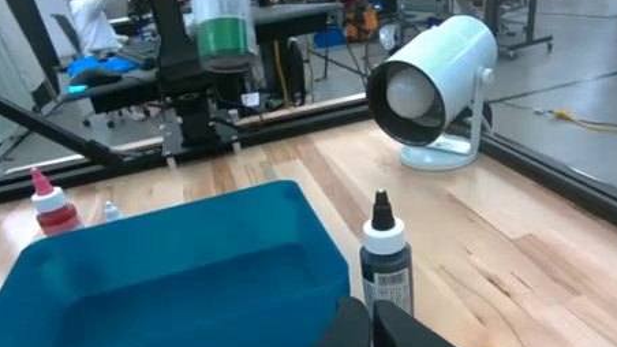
How far are the fingers' ends from the red bottle? No need to be exact. Approximately 415 mm
Tell me whether the jaws would still fall short of the blue bin at (159, 305) once pushed 100 mm along their axis. Yes
How far do I shift left or right to line up with the blue bin at (159, 305)? No need to be exact. Left 165 mm
